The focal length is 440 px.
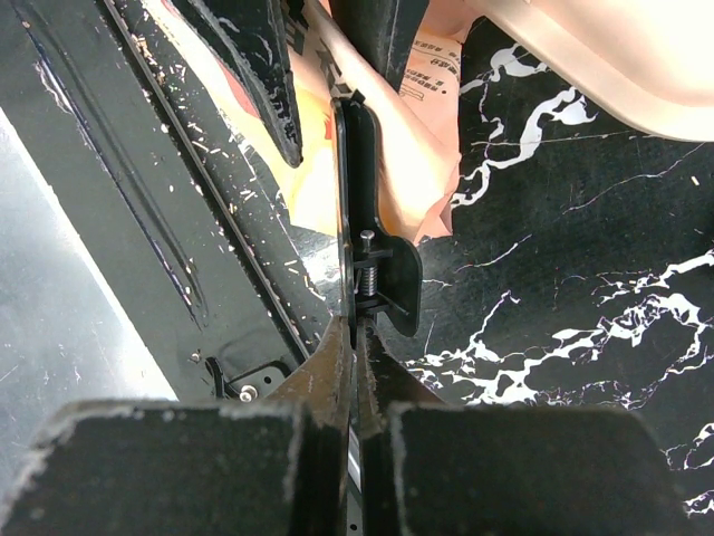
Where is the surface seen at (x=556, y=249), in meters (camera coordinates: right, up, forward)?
(0.124, 0.015, 0.277)

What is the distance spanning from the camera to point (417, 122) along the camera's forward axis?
0.121m

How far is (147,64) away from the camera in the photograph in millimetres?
328

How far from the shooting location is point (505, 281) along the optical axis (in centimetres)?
28.9

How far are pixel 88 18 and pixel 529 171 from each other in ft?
1.077

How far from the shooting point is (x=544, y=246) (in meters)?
0.278

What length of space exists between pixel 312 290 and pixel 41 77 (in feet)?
0.864

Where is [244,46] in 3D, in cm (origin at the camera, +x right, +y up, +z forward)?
(-2.6, 5.0, 9.6)

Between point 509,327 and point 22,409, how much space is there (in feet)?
1.499

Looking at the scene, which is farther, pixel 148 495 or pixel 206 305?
pixel 206 305

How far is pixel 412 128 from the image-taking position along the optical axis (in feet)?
0.386

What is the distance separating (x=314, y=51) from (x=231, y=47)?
0.114ft

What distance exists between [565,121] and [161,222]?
0.293 m

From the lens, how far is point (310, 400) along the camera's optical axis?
8.1cm

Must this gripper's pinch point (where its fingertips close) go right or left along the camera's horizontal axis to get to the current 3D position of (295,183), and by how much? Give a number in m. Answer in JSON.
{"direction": "left", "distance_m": 0.028}

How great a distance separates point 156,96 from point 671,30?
12.46 inches

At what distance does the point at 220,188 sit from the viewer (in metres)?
0.338

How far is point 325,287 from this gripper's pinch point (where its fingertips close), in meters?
0.172

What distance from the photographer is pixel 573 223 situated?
0.890 ft

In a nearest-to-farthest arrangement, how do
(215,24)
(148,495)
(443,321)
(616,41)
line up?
(148,495)
(215,24)
(616,41)
(443,321)

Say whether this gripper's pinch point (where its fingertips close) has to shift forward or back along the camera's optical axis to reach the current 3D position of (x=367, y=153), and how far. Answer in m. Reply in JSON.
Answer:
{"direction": "back", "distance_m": 0.023}

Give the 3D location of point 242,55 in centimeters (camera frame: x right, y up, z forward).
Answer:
(-2.7, 4.9, 9.8)

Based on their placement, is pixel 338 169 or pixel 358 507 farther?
pixel 358 507

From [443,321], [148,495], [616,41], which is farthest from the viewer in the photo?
[443,321]

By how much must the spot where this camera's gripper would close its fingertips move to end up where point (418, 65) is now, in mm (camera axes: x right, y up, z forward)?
(26, 108, 36)

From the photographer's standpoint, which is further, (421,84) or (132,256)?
(132,256)

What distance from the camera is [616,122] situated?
253 millimetres
